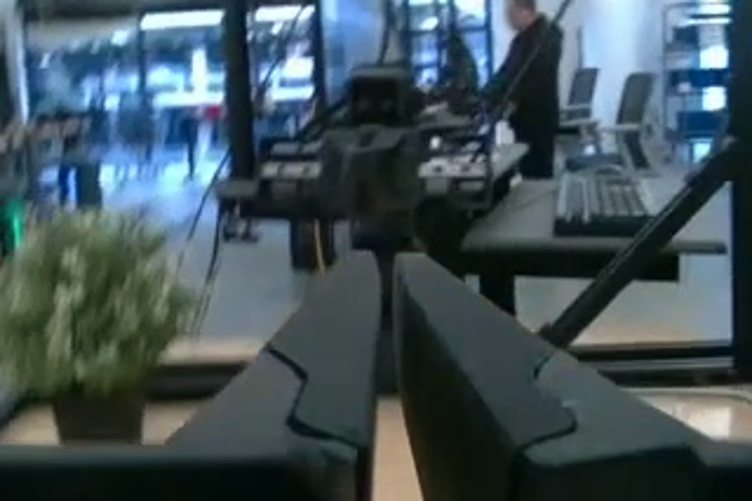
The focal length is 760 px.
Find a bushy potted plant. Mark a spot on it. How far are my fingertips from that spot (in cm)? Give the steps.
Where the fingertips would meet: at (391, 293), depth ≈ 11.0 cm
Bushy potted plant: at (88, 302), depth ≈ 56.2 cm
Forward = object depth - fingertip depth = 56.2 - 11.0 = 45.2 cm
Right of the fingertips ≈ -18.2 cm
Down from the fingertips ≈ 8.6 cm
Straight-line distance = sqrt(forward^2 + right^2 + down^2) = sqrt(45.2^2 + (-18.2)^2 + 8.6^2) = 49.5 cm
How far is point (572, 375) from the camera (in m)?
0.07
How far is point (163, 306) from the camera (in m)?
0.59
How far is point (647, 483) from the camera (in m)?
0.04
